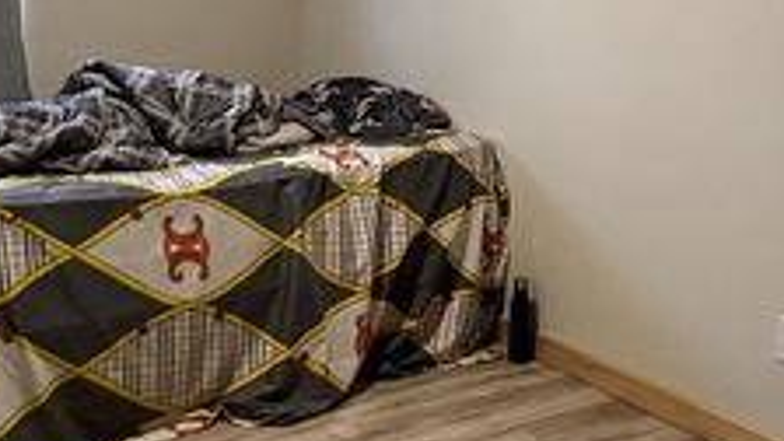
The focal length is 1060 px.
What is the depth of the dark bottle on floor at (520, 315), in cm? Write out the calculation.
Endpoints: (526, 278), (520, 364)
Physical span ≈ 25.9 cm
Span in pixels = √((526 − 520)² + (364 − 278)²) = 86 px
Distance from the camera = focal length × physical span ÷ span in pixels = 1060 × 25.9 ÷ 86 = 319.2 cm
